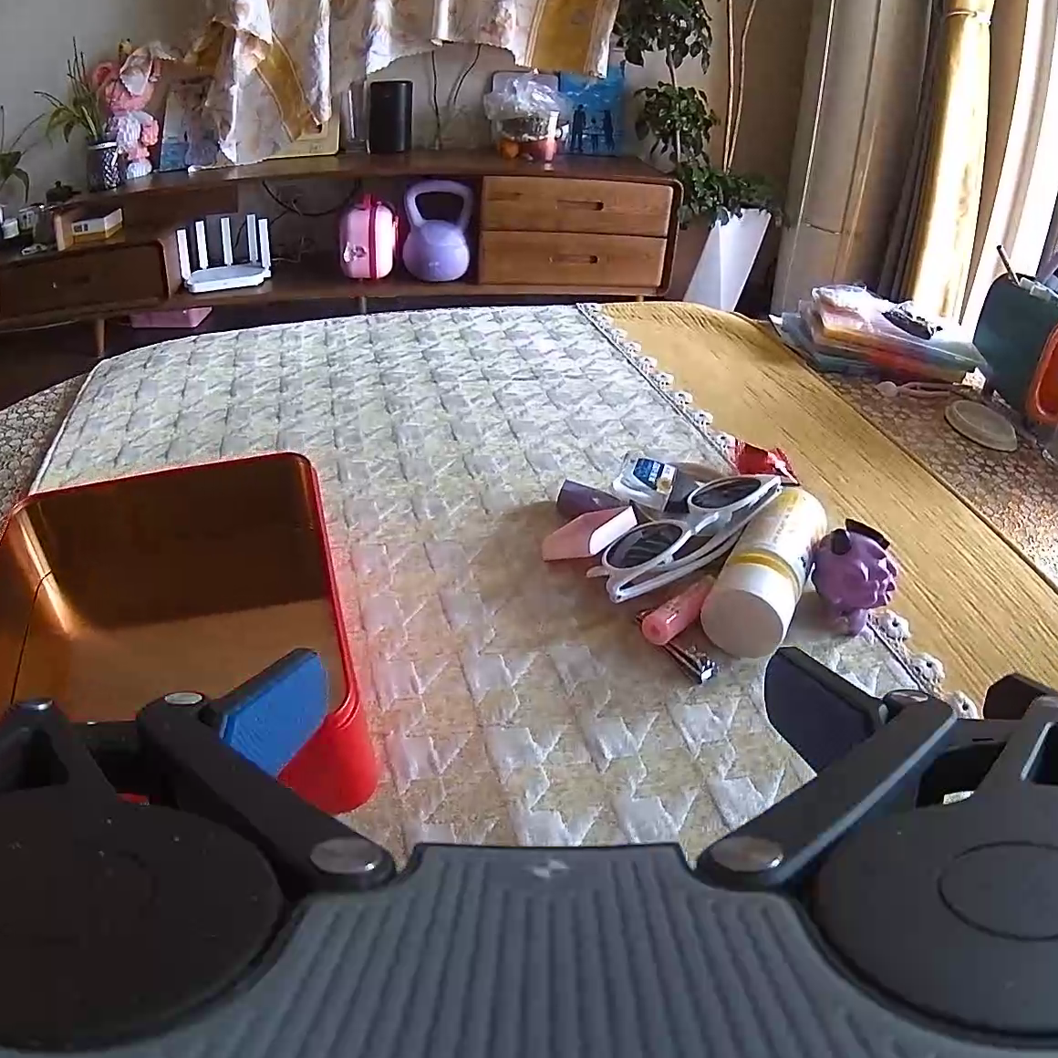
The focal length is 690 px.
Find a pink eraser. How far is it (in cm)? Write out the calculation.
Location: (587, 536)
Edge pixels: (545, 561), (632, 509)
Apparent size = √((632 − 545)² + (561 − 509)²) = 101 px
Actual size ≈ 5.7 cm
Distance from the camera = focal length × actual size / apparent size = 690 × 5.7 / 101 = 38.9 cm
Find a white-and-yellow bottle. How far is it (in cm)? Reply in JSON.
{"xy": [765, 577], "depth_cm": 32.5}
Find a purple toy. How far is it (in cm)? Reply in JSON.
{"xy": [856, 577], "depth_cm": 33.8}
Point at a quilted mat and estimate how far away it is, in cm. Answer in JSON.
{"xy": [409, 431], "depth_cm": 49.7}
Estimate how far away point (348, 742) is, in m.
0.23
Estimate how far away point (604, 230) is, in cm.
168.8
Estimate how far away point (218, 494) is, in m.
0.35
